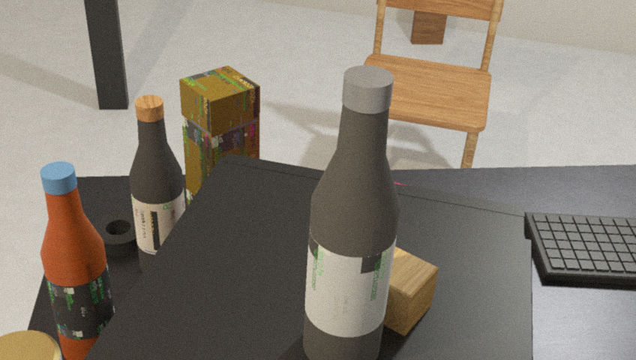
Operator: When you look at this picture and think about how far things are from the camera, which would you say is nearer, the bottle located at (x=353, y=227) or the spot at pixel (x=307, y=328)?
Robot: The bottle located at (x=353, y=227).
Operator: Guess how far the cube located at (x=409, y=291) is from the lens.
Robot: 536mm.
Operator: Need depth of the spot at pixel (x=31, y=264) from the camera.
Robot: 2184mm.
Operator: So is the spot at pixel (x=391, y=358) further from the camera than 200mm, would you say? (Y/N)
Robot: Y.
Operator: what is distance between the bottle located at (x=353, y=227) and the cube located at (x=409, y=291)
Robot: 117mm.
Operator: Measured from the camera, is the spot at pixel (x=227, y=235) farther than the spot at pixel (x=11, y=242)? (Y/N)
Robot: N.
